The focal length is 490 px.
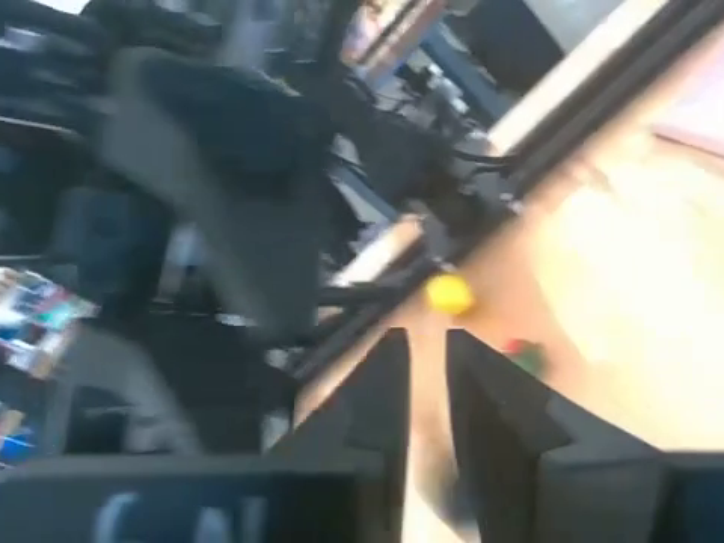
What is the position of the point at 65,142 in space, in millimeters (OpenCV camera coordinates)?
(-84, -37, 143)

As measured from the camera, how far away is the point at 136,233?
151 millimetres

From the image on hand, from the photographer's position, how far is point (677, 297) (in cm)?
33.9

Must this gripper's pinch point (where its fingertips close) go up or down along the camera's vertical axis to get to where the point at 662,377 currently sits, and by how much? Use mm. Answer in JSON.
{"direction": "down", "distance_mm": 53}

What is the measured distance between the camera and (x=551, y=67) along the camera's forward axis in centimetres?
215.4

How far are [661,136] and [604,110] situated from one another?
8.7cm

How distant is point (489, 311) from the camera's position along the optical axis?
49.5 centimetres

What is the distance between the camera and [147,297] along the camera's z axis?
158mm

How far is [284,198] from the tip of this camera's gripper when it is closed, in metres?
0.053

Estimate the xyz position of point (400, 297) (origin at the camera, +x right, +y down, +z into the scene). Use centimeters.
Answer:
(5.1, 3.4, 63.6)

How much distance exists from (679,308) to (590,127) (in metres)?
0.261

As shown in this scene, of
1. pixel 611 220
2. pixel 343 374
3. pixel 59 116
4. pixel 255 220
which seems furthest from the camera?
pixel 343 374

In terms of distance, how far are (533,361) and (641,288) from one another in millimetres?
101

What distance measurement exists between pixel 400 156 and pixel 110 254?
402 mm

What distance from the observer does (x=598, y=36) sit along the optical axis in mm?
613

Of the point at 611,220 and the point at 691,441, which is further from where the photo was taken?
the point at 611,220

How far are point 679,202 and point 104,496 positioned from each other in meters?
0.449

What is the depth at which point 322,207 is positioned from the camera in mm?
126

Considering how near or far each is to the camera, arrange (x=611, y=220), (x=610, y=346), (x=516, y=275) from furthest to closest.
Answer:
(x=516, y=275) > (x=611, y=220) > (x=610, y=346)

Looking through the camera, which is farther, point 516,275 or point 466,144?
point 466,144

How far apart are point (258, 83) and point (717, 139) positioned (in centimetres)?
40.0

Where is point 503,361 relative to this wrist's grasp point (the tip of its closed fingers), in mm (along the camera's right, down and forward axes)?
(7, -3, -26)

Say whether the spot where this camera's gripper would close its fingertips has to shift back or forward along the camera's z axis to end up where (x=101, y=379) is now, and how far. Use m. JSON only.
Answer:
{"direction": "forward", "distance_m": 0.042}

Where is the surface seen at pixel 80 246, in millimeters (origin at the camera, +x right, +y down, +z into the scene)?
(-82, -7, 147)

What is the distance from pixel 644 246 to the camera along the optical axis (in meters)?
0.386

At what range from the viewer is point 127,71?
0.392ft

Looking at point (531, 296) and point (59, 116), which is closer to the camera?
point (59, 116)
